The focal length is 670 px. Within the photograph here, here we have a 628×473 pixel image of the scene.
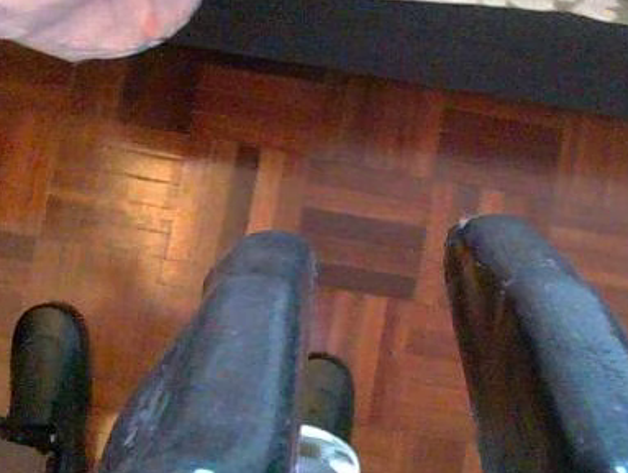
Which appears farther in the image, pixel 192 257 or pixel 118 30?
pixel 192 257

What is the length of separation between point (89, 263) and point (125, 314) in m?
0.064

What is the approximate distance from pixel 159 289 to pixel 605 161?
48.9 centimetres

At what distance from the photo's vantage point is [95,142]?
0.677 meters

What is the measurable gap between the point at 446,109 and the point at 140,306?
37.9 centimetres

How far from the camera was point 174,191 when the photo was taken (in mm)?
683

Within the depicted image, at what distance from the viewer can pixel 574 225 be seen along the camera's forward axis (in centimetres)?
68.7

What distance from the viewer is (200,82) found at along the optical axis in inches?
26.83

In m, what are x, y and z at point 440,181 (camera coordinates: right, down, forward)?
(0.132, -0.058, 0.681)

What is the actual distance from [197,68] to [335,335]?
0.313 m

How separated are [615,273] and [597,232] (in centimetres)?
4.8

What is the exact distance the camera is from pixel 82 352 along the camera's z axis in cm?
68.7

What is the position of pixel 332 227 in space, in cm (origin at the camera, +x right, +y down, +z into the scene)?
(1.8, -1.0, 68.0)

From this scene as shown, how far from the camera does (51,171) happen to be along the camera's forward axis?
2.223 ft

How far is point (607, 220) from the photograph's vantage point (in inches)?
27.05

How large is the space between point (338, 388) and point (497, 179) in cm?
27.2

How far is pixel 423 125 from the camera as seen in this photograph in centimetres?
68.4

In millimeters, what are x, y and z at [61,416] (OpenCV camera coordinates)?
(-250, 178, 665)

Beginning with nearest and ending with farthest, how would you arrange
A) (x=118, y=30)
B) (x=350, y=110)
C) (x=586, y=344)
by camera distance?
(x=586, y=344) < (x=118, y=30) < (x=350, y=110)

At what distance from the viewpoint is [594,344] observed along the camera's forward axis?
63 mm

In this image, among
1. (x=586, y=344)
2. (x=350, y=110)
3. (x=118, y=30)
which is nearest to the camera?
(x=586, y=344)

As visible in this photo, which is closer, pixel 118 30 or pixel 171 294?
pixel 118 30

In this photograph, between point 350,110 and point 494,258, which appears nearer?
point 494,258
